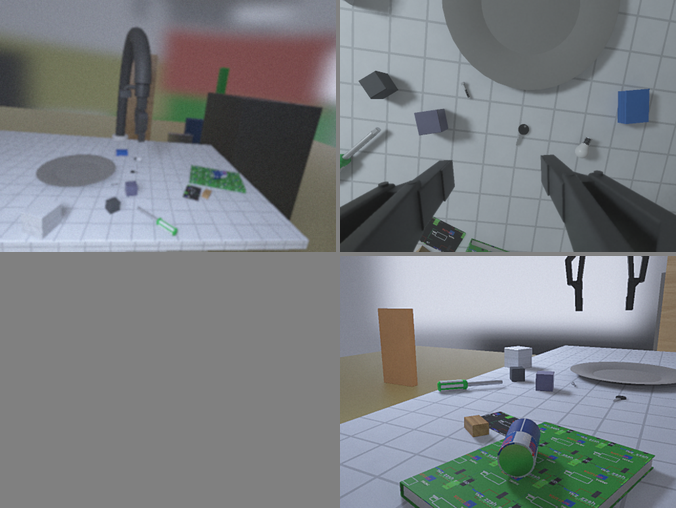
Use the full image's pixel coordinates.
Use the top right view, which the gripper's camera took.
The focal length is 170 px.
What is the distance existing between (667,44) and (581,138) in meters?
0.202

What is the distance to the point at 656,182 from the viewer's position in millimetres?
313

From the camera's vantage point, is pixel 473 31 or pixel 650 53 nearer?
pixel 473 31

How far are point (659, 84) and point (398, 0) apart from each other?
1.410 ft

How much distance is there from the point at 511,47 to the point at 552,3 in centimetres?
8.9

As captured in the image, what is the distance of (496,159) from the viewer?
29.5 cm

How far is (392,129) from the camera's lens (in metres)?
0.281

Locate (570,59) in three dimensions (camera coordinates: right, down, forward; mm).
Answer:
(96, -102, 266)

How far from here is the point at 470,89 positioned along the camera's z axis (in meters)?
0.277

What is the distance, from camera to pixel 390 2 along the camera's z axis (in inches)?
10.05

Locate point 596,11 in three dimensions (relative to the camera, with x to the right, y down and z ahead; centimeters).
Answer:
(13.1, -17.0, 25.8)

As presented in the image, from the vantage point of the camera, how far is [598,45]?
262mm

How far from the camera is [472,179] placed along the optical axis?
298 millimetres

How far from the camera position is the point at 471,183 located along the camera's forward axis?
29.9 cm

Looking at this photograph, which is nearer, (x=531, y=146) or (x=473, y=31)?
(x=473, y=31)

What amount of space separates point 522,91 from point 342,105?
0.933 feet

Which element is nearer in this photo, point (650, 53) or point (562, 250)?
point (650, 53)
